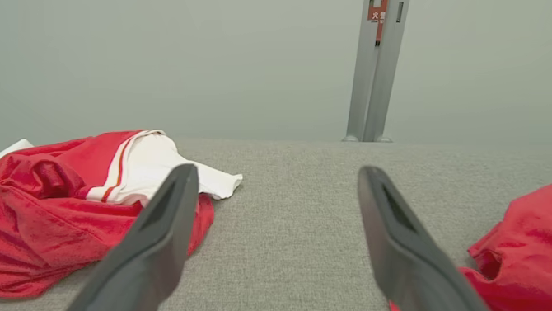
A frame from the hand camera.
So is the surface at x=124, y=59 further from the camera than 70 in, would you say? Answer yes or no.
No
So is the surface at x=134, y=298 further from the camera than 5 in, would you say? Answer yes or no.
No
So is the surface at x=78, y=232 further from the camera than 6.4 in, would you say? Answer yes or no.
Yes
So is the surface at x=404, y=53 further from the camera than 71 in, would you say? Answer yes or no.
No
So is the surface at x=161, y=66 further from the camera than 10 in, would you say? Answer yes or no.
Yes
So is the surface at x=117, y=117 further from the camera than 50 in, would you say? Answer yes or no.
No
